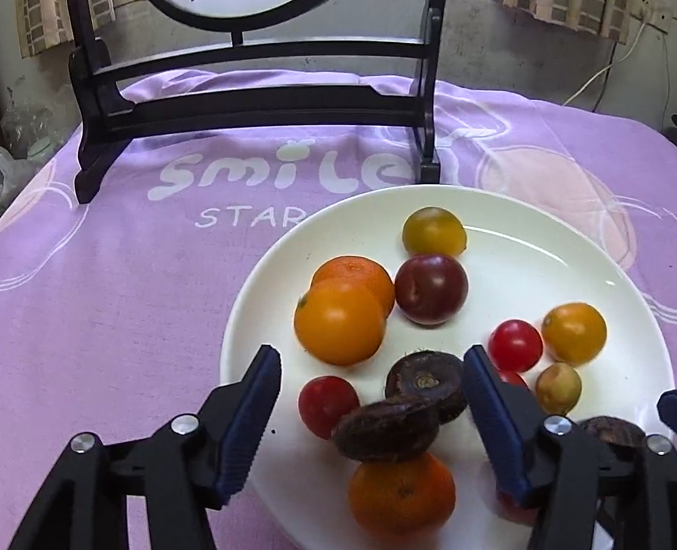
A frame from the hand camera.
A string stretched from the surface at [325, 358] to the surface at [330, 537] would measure 8.5 cm.
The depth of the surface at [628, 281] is 19.0 cm.
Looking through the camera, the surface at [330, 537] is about 12.1 cm away.
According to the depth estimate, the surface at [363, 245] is 23.8 cm from the camera.
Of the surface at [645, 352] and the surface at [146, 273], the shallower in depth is the surface at [645, 352].
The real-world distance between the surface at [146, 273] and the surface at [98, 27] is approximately 89.3 cm.
